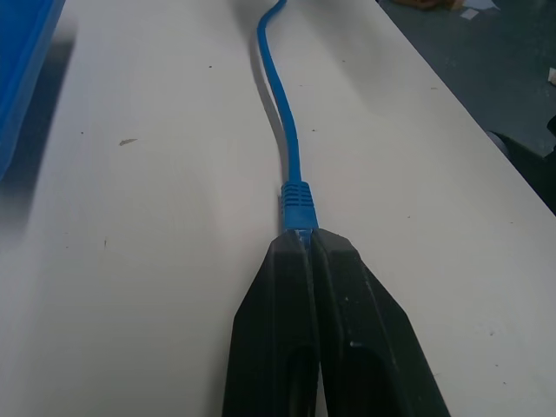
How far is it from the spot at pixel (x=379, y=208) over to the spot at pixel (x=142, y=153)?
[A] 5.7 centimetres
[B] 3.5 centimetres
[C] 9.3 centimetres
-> C
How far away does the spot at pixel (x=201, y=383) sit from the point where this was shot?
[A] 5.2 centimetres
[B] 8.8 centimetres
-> B
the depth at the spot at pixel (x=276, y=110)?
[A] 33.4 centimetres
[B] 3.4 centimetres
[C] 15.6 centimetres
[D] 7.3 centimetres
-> C
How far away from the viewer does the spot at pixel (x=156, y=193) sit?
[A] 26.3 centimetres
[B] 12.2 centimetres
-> B
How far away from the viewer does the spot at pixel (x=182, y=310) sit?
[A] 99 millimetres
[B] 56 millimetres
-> A
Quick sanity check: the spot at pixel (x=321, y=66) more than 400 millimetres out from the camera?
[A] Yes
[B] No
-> B
